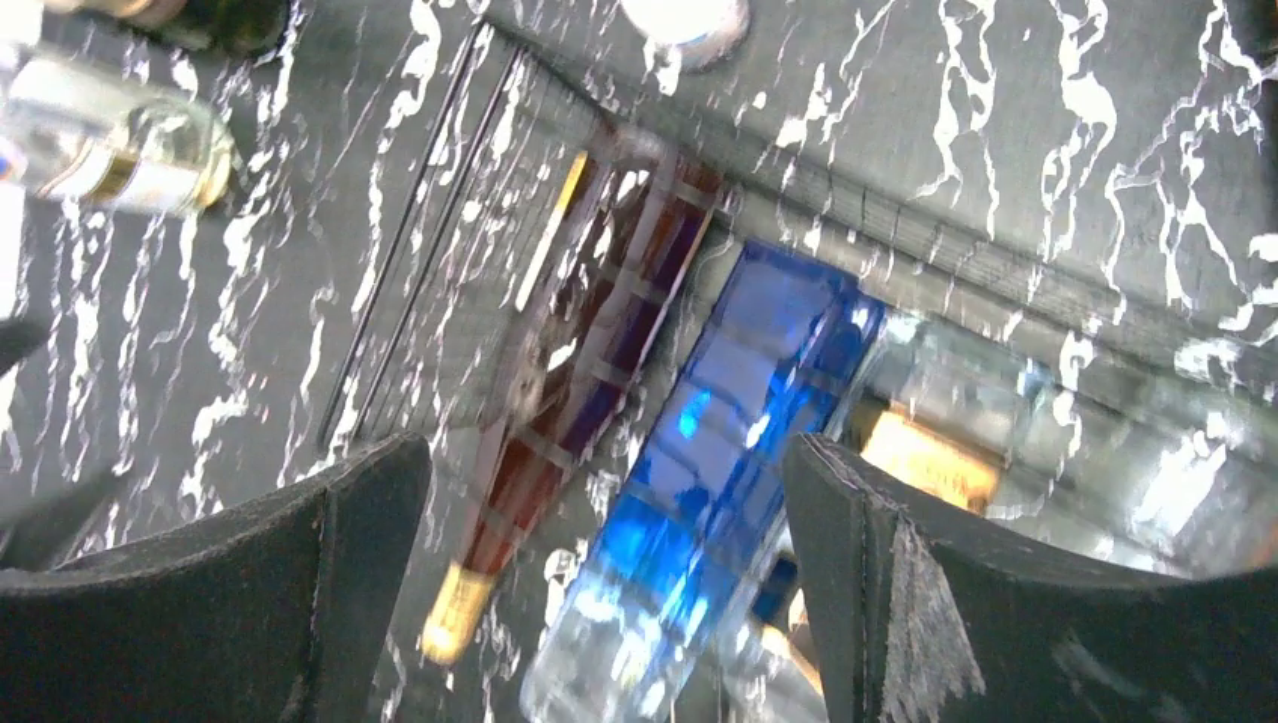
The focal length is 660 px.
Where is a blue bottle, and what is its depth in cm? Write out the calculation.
Position in the image: (668, 580)
Edge pixels: (633, 468), (772, 539)
Size in pixels = √((772 - 633)² + (539 - 468)²) = 156 px
True size ≈ 7.5 cm
Depth = focal length · true size / size in pixels = 660 · 7.5 / 156 = 31.7 cm
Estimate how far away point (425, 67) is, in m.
0.429
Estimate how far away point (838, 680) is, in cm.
11.2
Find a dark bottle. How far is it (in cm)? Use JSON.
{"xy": [641, 192], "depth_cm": 30.8}
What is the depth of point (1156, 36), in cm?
30.0
